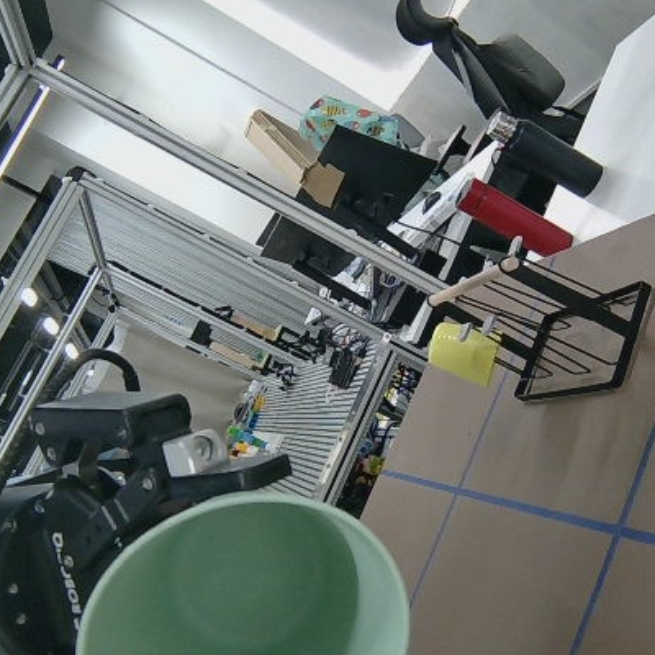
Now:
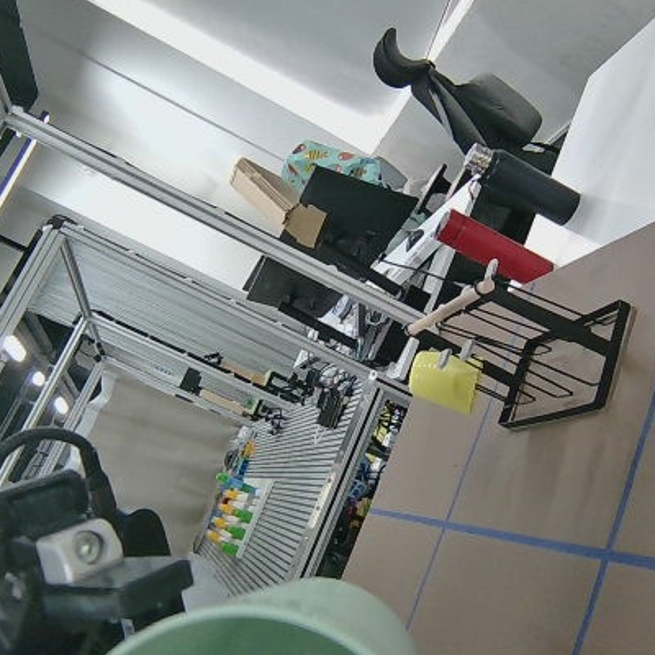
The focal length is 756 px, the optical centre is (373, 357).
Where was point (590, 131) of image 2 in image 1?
[615, 103]
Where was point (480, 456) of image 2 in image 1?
[495, 426]
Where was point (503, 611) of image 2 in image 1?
[514, 578]
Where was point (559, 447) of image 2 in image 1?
[574, 423]
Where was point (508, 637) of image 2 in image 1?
[518, 603]
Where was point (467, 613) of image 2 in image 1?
[478, 577]
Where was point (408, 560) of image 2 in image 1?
[420, 523]
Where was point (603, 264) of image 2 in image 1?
[626, 243]
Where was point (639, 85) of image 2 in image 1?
out of view
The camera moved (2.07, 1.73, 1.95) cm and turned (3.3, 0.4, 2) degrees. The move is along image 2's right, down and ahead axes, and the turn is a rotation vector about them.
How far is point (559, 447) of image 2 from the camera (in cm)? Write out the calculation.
Same point in image 1: (574, 423)
Lens distortion: small
Corrected for the turn = (574, 423) rotated by (-3.3, -0.4, -2) degrees = (573, 460)
Shift in x = 573 − 559 = 14 px
Pixels from centre = 573 − 373 = 200 px
Depth = (focal length × move right − pixels from centre × move ahead) ÷ shift = (756 × 2.07 − 200 × 1.95) ÷ 14 = (1564.92 − 390) ÷ 14 = 1174.92 ÷ 14 = 83.9 cm
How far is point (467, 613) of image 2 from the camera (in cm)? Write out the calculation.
Same point in image 1: (478, 577)
Lens distortion: small
Corrected for the turn = (478, 577) rotated by (-3.3, -0.4, -2) degrees = (483, 621)
Shift in x = 483 − 467 = 16 px
Pixels from centre = 483 − 373 = 110 px
Depth = (focal length × move right − pixels from centre × move ahead) ÷ shift = (756 × 2.07 − 110 × 1.95) ÷ 16 = (1564.92 − 214.5) ÷ 16 = 1350.42 ÷ 16 = 84.4 cm
